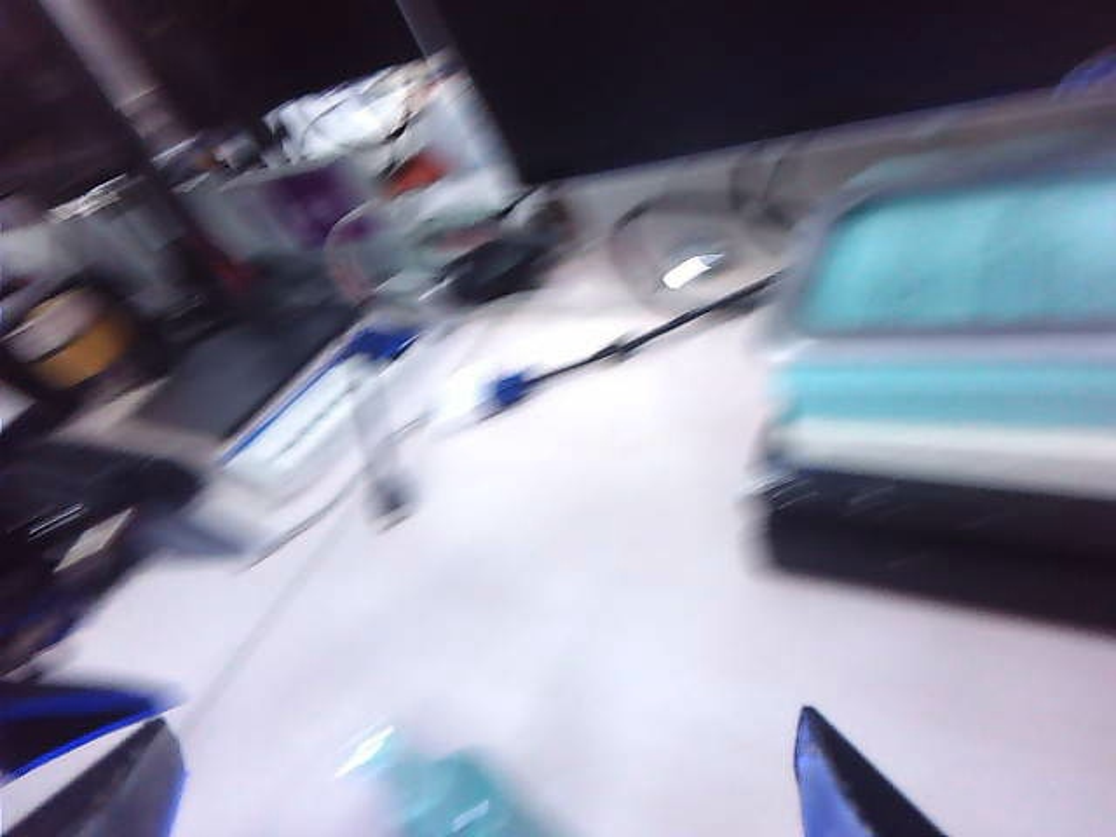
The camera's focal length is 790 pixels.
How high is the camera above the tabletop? 33.3 cm
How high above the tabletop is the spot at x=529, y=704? 0.0 cm
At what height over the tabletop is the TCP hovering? 25.4 cm
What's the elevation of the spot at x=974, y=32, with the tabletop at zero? 20.8 cm
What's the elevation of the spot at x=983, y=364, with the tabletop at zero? 10.2 cm
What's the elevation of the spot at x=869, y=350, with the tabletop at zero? 10.3 cm
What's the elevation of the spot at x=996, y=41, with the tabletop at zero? 20.4 cm
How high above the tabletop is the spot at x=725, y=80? 21.1 cm
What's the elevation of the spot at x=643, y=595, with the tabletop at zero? 0.0 cm
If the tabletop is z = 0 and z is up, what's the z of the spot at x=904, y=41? 21.1 cm
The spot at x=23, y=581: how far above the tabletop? 16.5 cm
